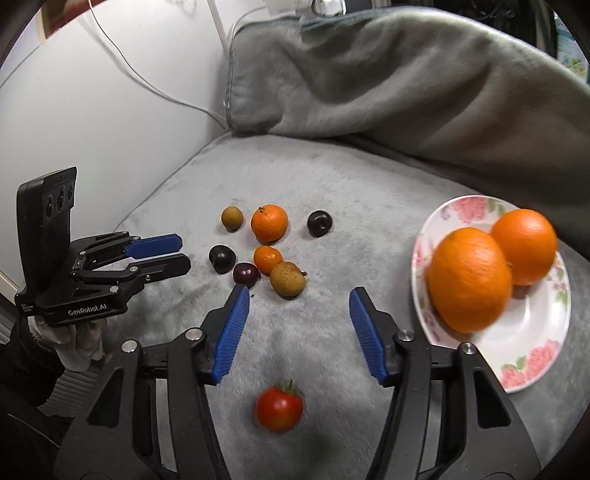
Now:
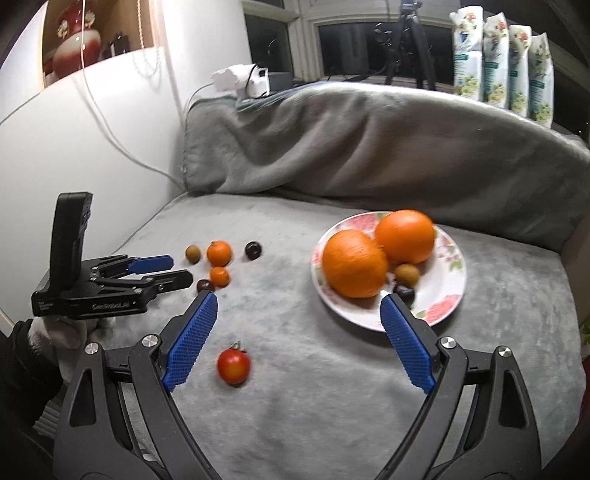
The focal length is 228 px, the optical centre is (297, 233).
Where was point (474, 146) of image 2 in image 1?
out of view
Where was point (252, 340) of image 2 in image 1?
[309, 370]
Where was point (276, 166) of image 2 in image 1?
[354, 107]
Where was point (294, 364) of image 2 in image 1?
[362, 413]
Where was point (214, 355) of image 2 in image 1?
[253, 381]
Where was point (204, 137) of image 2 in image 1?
[254, 66]
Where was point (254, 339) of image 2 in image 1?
[312, 368]
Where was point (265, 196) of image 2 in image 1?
[335, 144]
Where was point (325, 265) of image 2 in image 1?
[439, 283]
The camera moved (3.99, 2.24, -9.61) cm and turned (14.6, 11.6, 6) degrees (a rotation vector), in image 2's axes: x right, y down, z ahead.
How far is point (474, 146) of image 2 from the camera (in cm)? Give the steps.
Match in image 1: out of view, so can't triangulate
Depth ~ 21.7 cm
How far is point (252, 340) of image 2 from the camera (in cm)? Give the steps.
Match in image 1: (309, 370)
Lens distortion: too large to triangulate
Depth ~ 20.9 cm
